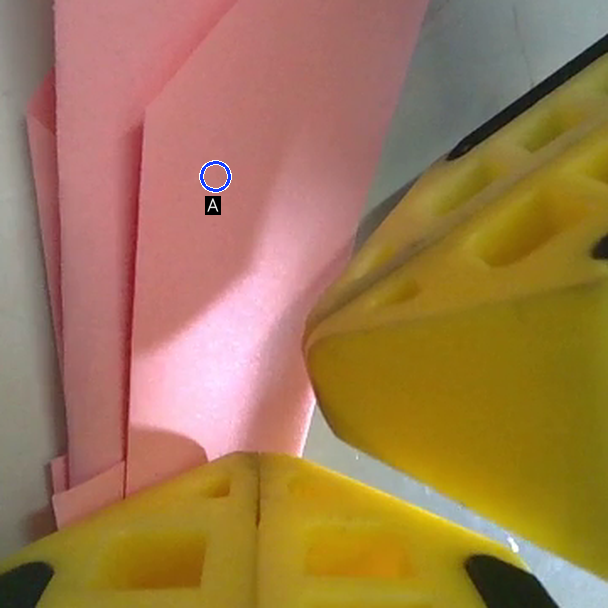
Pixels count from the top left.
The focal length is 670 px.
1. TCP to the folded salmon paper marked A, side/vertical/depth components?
Move the gripper 0.2 inches to the left, 1.6 inches up and 0.6 inches forward.
